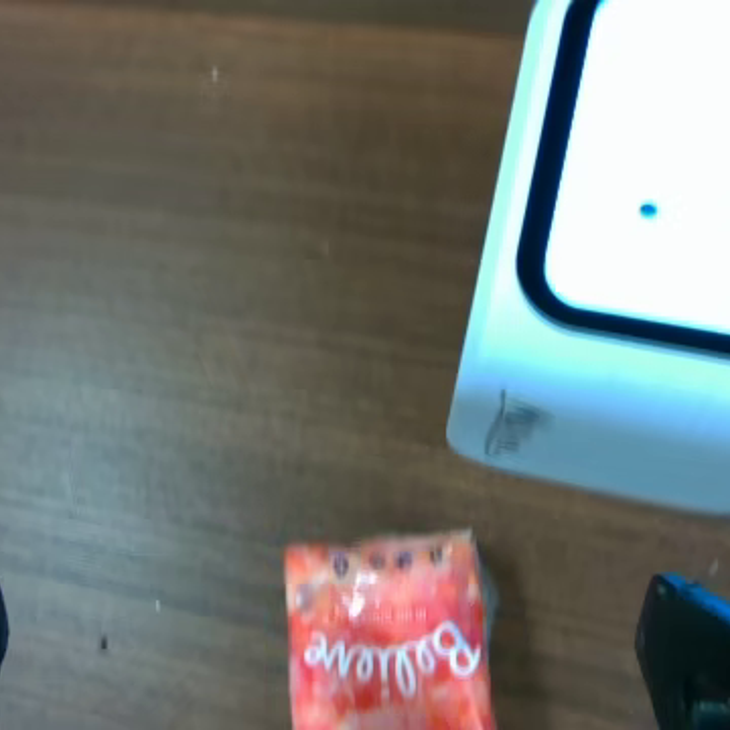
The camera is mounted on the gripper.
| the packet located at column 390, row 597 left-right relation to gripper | right |
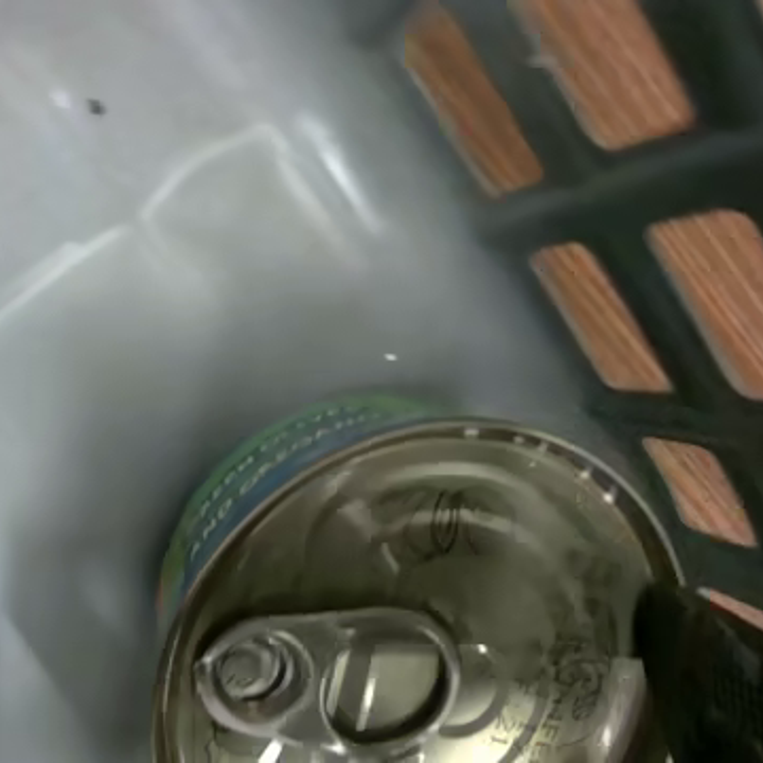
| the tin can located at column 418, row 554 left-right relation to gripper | right |
